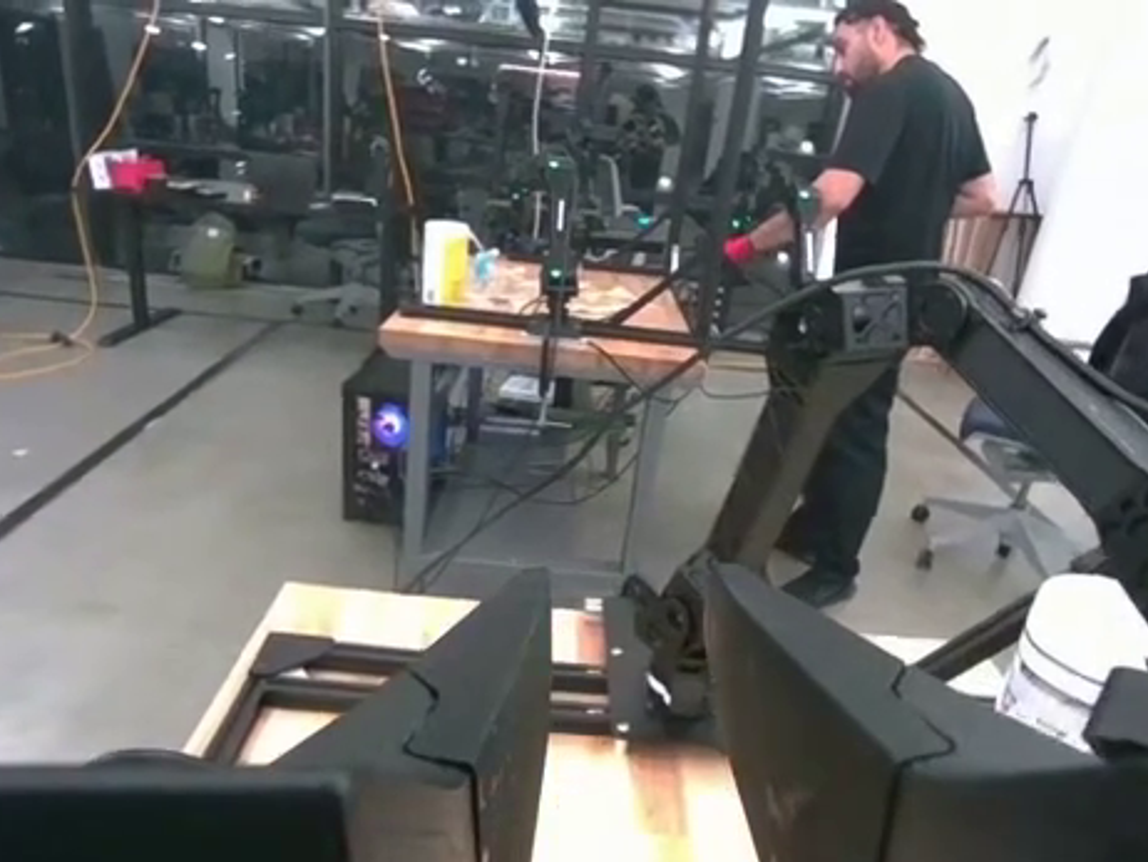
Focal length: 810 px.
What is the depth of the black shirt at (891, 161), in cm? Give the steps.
Physical span ≈ 40.2 cm
Edge pixels: (831, 166), (984, 155)
Span in the image = √((984 − 831)² + (166 − 155)²) = 153 px
Distance from the camera = focal length × physical span / span in the image = 810 × 40.2 / 153 = 212.8 cm
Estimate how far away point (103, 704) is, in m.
1.86
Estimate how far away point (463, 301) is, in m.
2.05
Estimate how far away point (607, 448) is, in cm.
314.4
